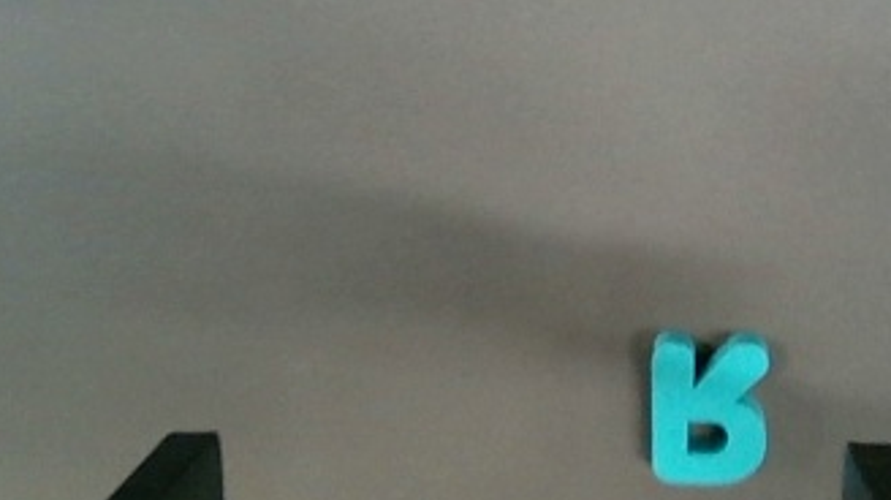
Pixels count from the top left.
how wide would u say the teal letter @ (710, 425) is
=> Looks like 0.024 meters.
